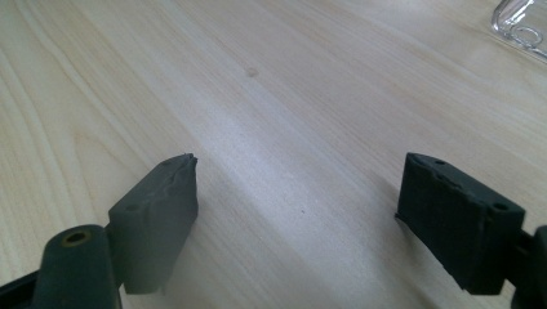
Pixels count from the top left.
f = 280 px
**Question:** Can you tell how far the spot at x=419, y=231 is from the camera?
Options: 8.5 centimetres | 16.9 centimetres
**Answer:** 8.5 centimetres

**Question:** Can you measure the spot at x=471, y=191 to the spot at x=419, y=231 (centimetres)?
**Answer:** 2.4 centimetres.

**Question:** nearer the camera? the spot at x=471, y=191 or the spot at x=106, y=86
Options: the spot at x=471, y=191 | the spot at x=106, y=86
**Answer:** the spot at x=471, y=191

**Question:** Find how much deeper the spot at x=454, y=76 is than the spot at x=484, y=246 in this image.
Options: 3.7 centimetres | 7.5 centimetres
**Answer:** 7.5 centimetres

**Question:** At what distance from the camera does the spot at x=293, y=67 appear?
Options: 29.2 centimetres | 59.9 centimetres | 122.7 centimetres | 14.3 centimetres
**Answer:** 14.3 centimetres

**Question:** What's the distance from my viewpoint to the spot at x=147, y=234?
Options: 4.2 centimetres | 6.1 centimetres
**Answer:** 6.1 centimetres

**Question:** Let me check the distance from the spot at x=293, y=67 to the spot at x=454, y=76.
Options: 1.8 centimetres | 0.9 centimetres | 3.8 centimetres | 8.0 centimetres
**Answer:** 8.0 centimetres

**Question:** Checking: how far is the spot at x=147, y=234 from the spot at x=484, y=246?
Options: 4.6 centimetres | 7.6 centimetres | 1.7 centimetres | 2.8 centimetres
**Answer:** 7.6 centimetres

